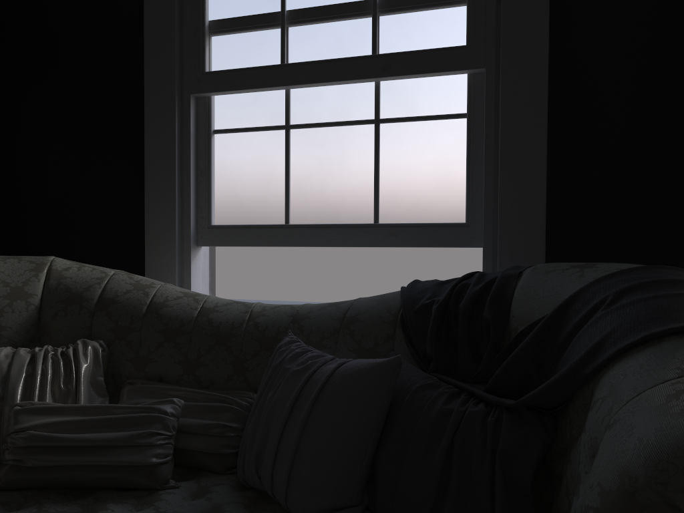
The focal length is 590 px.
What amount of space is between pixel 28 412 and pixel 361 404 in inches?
41.4

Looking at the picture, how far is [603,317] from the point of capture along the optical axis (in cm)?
131

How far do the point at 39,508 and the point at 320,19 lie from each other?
2.15m

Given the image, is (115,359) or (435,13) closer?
(115,359)

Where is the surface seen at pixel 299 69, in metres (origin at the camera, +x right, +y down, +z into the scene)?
(-0.19, -0.88, 2.63)

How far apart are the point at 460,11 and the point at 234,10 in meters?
1.05

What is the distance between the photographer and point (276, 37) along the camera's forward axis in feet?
8.82

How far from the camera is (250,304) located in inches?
90.3

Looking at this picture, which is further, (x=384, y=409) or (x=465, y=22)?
(x=465, y=22)

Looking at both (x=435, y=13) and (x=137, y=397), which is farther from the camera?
(x=435, y=13)

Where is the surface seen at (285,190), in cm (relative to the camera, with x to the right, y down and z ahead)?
(-26, -36, 274)

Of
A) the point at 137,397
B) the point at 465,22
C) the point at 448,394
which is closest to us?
the point at 448,394

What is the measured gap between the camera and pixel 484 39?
237 cm

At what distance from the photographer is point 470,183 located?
8.07 ft

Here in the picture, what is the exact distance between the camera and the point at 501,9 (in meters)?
2.32

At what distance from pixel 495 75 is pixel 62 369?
1977mm

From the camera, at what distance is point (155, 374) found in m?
2.18

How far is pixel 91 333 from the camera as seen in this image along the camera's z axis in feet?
7.48

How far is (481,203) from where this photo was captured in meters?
2.45

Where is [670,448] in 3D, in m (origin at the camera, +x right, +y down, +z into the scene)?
(0.46, 0.25, 0.82)

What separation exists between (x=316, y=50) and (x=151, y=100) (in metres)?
0.84

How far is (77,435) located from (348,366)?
2.72 ft

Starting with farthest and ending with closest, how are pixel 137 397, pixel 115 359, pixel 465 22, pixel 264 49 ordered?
1. pixel 264 49
2. pixel 465 22
3. pixel 115 359
4. pixel 137 397
